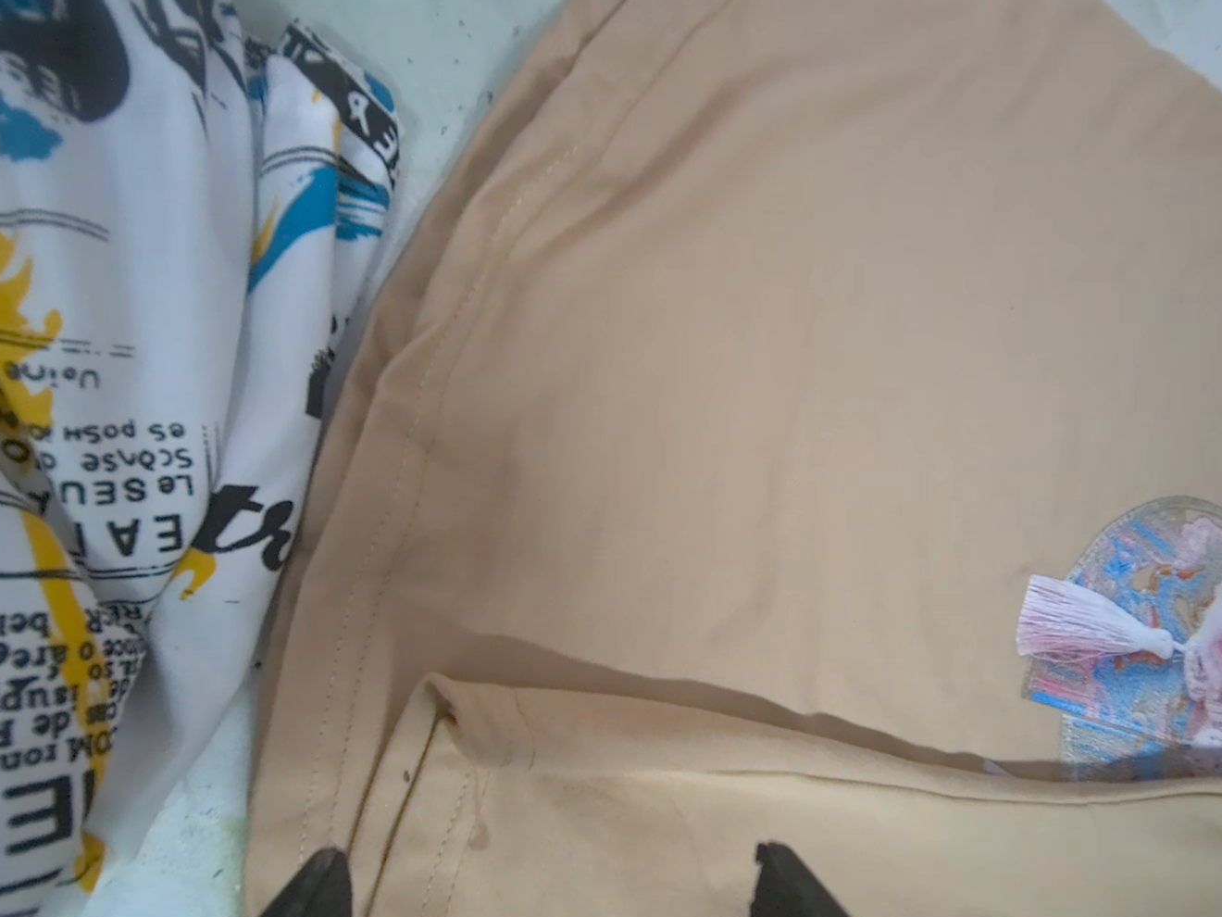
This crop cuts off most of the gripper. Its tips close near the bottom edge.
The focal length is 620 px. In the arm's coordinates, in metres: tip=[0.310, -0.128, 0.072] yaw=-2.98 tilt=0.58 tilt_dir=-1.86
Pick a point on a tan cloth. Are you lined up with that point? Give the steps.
Tan cloth: pixel (852, 292)
Where the gripper would land: (482, 771)
Gap right in the image ≈ 0.108 m
Gap up in the image ≈ 0.122 m
Image right, in the arm's axes = (cos(yaw), sin(yaw)) = (cos(-2.98), sin(-2.98)) = (-0.987, -0.161)
Image up, in the arm's axes = (-sin(yaw), cos(yaw)) = (0.161, -0.987)
Move = gap right · image right + gap up · image up = 0.108 · (-0.987, -0.161) + 0.122 · (0.161, -0.987) = (-0.087, -0.138) m
Target = tip + move = (0.310, -0.128) + (-0.087, -0.138) = (0.223, -0.266) m
Distance to move = √((-0.087)² + (-0.138)²) = 0.163 m
Lined up (within 0.02 m)? 0.163 ≥ 0.02, so no
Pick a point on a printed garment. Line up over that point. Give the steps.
Printed garment: pixel (37, 219)
Where the gripper would land: (482, 771)
Gap right in the image ≈ -0.077 m
Gap up in the image ≈ 0.097 m
Image right, in the arm's axes = (cos(yaw), sin(yaw)) = (cos(-2.98), sin(-2.98)) = (-0.987, -0.161)
Image up, in the arm's axes = (-sin(yaw), cos(yaw)) = (0.161, -0.987)
Move = gap right · image right + gap up · image up = -0.077 · (-0.987, -0.161) + 0.097 · (0.161, -0.987) = (0.092, -0.083) m
Target = tip + move = (0.310, -0.128) + (0.092, -0.083) = (0.402, -0.211) m
Distance to move = √(0.092² + (-0.083)²) = 0.124 m
Already lined up (within 0.02 m)? 0.124 ≥ 0.02, so no
